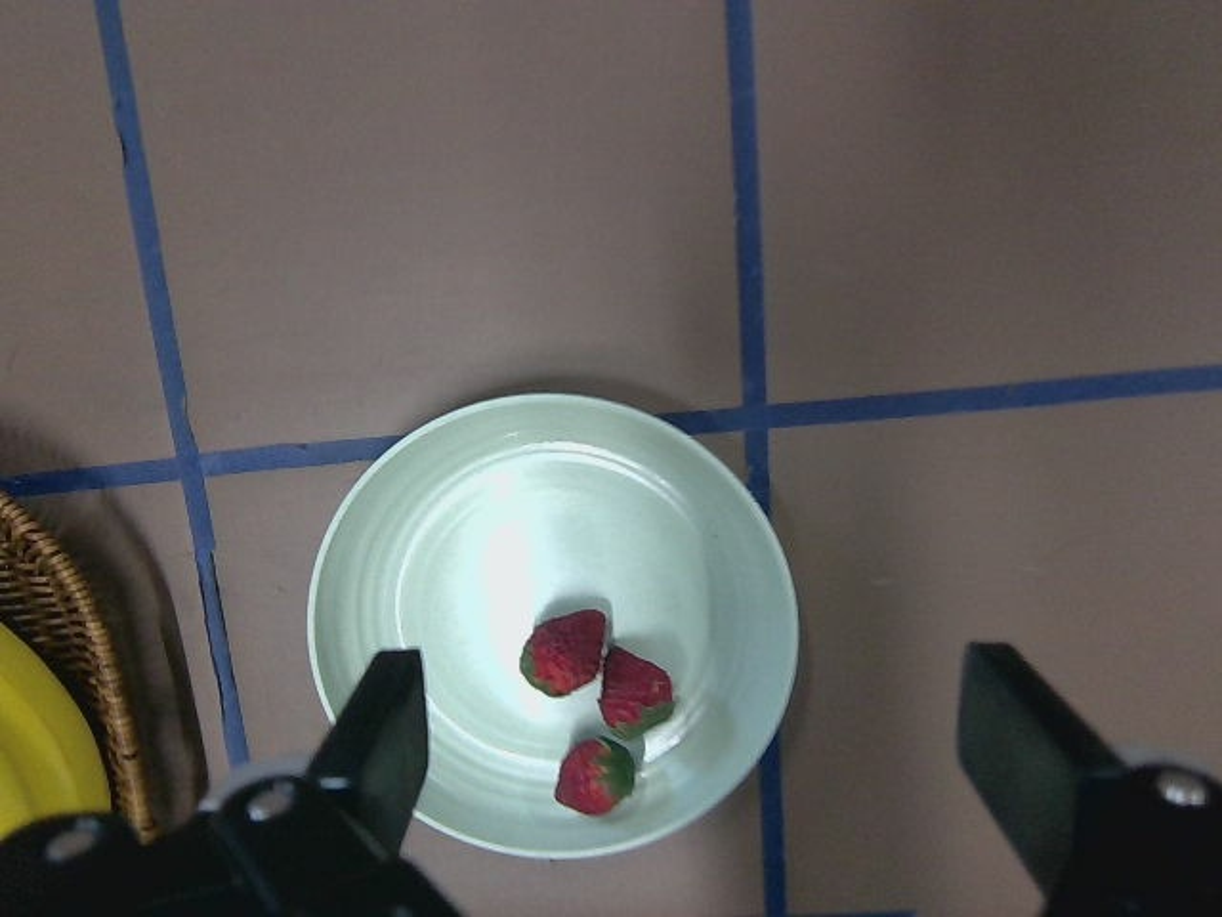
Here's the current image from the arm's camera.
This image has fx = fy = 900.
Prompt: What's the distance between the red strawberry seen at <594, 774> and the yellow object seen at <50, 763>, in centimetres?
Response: 21.8cm.

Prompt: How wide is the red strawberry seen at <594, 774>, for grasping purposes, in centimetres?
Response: 2.9cm.

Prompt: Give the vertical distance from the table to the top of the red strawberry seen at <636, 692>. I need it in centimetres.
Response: 2.6cm.

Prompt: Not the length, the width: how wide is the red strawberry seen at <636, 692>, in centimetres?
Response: 2.9cm.

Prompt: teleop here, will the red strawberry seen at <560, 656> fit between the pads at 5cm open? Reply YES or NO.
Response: YES.

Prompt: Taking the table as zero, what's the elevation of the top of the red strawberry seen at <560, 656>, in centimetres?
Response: 3.3cm.

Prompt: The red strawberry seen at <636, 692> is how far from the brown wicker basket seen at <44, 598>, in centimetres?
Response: 24.3cm.

